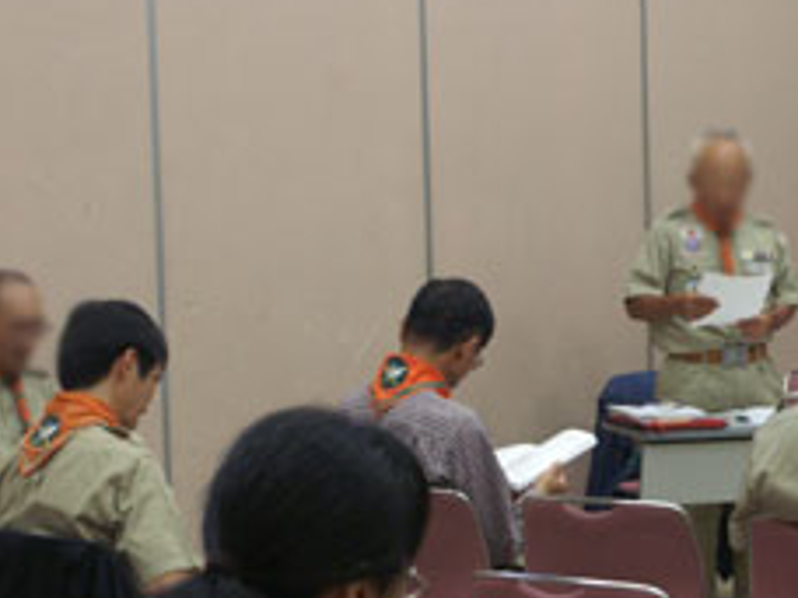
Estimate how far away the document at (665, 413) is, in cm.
843.0
